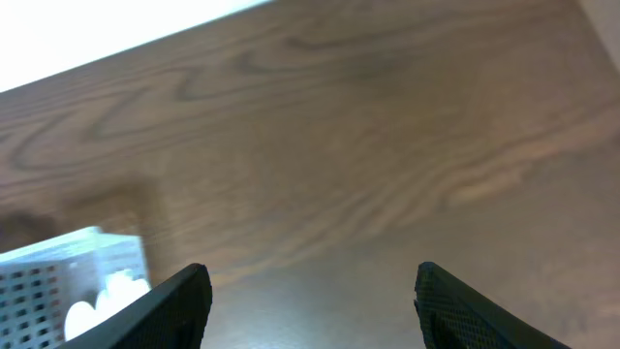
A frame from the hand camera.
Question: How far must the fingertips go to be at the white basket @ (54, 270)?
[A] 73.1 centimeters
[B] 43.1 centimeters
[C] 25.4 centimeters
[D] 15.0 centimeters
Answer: B

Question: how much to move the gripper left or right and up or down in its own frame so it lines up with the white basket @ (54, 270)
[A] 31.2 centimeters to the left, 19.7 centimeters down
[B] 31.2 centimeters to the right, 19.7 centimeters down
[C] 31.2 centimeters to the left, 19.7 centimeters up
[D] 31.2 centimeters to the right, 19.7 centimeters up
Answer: A

